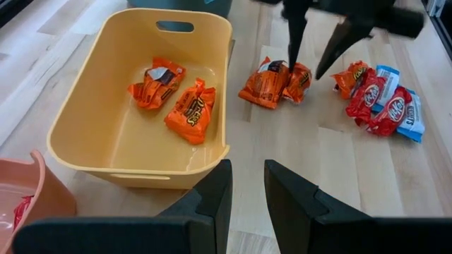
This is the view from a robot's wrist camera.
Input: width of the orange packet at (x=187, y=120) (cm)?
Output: Close to 5 cm.
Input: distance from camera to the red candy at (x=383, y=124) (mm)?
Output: The camera is 279 mm from the red candy at (x=383, y=124).
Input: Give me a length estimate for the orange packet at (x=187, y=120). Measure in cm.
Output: I make the orange packet at (x=187, y=120) about 7 cm.
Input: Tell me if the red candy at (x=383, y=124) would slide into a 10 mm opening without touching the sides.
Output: No
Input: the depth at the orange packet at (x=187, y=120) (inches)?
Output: Roughly 10 in.
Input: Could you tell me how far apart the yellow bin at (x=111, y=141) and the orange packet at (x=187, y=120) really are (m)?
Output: I get 0.09 m.
